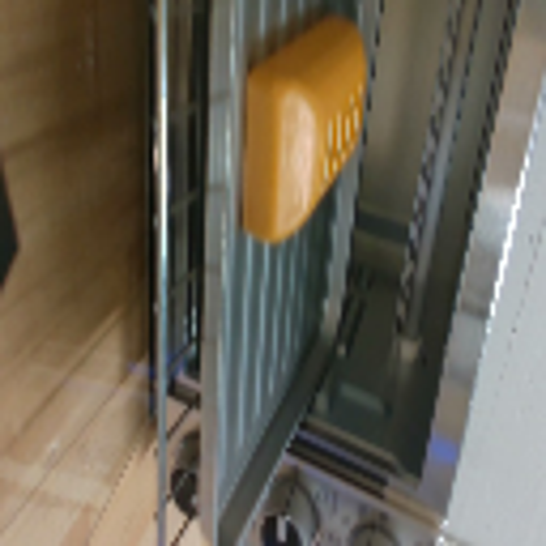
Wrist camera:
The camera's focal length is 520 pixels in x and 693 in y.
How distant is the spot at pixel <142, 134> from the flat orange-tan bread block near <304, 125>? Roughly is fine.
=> Just about 16 centimetres.
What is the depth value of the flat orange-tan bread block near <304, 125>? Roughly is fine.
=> The camera is 21 centimetres from the flat orange-tan bread block near <304, 125>.
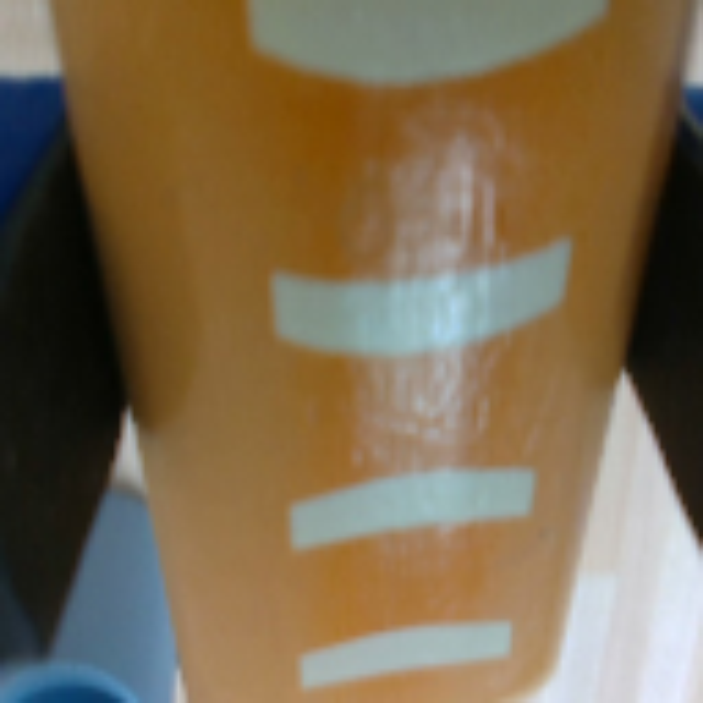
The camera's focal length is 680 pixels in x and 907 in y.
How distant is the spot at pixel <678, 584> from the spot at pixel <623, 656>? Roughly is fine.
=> Just about 5 centimetres.
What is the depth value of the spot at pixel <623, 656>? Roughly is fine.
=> The camera is 45 centimetres from the spot at pixel <623, 656>.
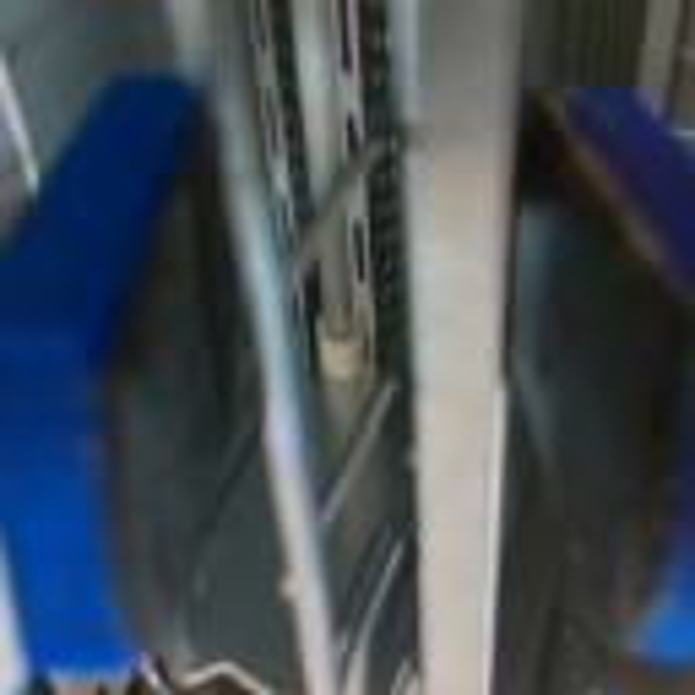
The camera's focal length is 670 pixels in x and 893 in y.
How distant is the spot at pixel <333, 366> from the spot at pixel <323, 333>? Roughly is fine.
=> Just about 1 centimetre.
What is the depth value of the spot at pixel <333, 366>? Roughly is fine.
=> The camera is 22 centimetres from the spot at pixel <333, 366>.
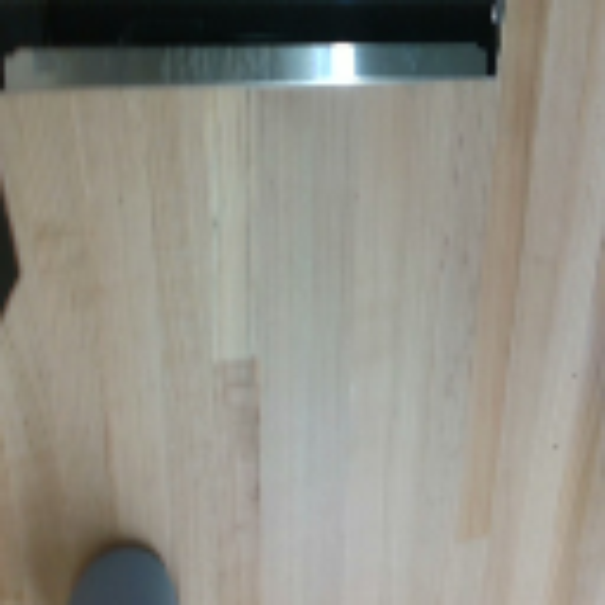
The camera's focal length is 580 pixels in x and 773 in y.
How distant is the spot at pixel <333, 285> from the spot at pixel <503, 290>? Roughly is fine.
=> Just about 14 centimetres.
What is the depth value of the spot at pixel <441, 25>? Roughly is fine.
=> The camera is 36 centimetres from the spot at pixel <441, 25>.
